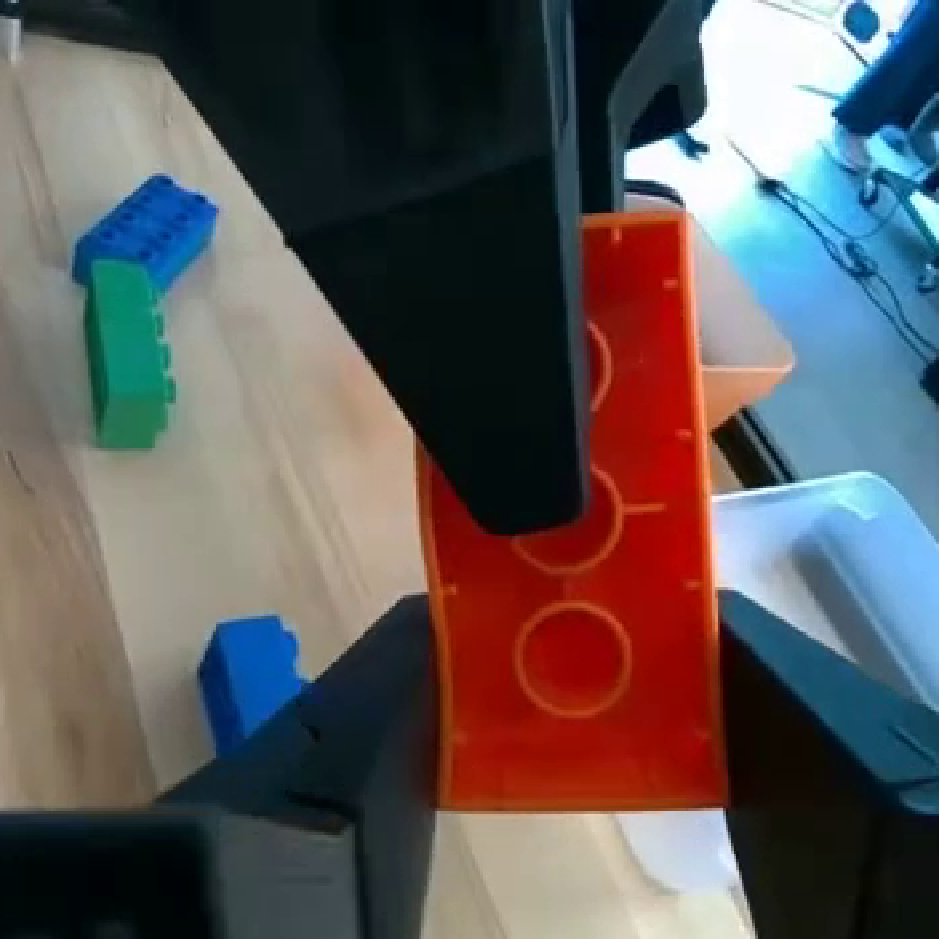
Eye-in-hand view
versus the orange bin located at column 574, row 604, the green block located at column 126, row 321 in camera depth: farther
Relative to the orange bin located at column 574, row 604, the blue block located at column 156, row 230 in camera depth is farther.
The orange bin located at column 574, row 604 is the target; the vertical direction the green block located at column 126, row 321 needs to travel in the image is down.
Horizontal move in the image needed to bring the blue block located at column 156, row 230 to the orange bin located at column 574, row 604: right.
Since the green block located at column 126, row 321 won't move, the orange bin located at column 574, row 604 must go to the left in the image to meet it.
